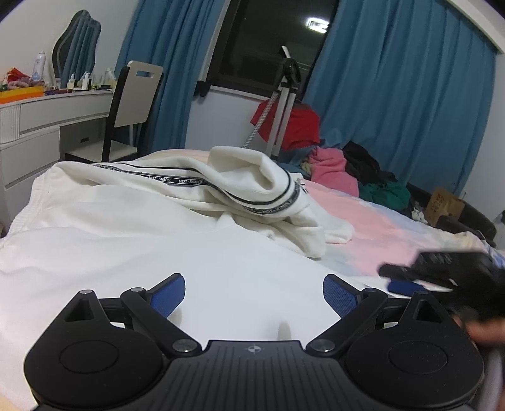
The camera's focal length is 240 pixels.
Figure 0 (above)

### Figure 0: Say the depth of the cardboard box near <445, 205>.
4.5 feet

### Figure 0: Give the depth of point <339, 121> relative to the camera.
5.2 feet

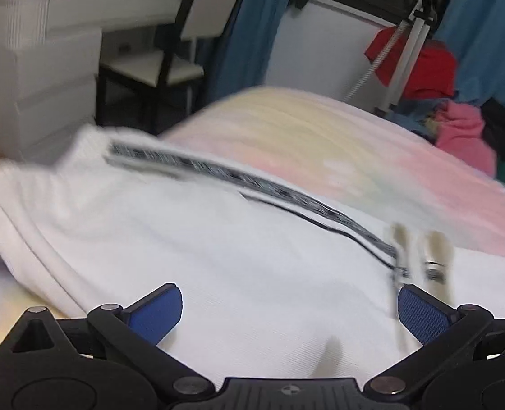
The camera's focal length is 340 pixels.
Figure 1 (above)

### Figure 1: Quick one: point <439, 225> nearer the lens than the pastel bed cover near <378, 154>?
Yes

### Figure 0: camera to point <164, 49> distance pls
4.7 feet

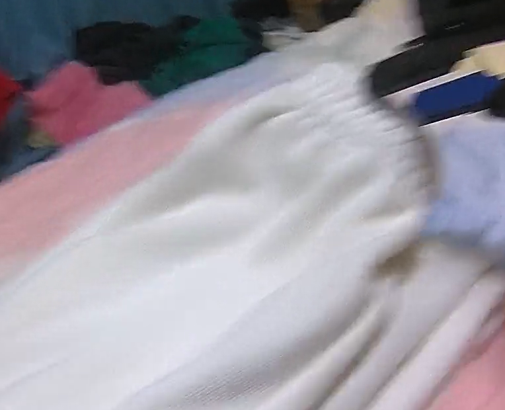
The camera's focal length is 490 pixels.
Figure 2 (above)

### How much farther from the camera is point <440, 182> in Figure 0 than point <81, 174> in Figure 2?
3.5 feet

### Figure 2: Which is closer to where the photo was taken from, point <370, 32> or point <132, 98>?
Point <370, 32>

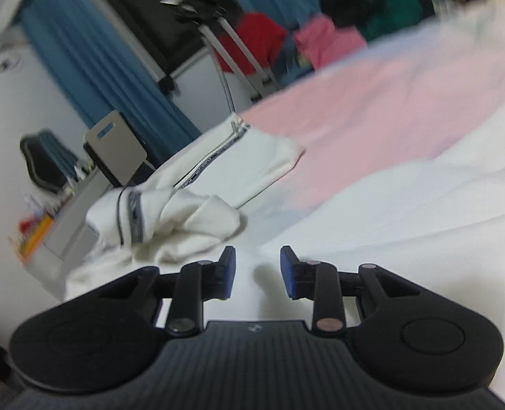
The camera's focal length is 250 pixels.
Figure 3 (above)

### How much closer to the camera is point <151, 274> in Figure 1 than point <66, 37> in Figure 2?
4.6 feet

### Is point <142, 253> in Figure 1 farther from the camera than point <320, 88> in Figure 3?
No

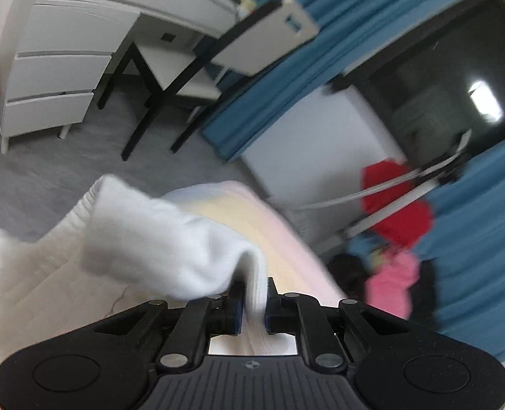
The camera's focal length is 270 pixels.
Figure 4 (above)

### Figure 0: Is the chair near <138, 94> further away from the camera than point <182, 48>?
No

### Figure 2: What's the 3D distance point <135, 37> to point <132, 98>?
0.9 feet

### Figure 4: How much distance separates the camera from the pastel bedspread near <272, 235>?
1.4 feet

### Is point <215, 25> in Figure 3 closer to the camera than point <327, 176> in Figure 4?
Yes

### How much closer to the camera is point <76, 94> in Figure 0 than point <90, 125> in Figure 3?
3.2 feet

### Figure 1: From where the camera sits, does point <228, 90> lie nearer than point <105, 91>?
No

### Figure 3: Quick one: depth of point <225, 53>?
3.3 feet

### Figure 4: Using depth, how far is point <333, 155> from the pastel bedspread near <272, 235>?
4.2 feet

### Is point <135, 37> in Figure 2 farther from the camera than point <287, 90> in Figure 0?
Yes

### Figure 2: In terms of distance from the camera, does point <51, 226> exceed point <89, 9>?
No

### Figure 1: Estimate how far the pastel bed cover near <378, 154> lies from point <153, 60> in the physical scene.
4.5 feet

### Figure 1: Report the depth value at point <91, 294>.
0.6 feet

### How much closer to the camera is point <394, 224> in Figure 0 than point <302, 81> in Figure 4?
2.9 feet

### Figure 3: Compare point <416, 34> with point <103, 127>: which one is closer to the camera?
Point <416, 34>

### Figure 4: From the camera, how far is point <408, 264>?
4.1 feet

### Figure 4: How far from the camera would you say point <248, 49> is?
3.0 feet

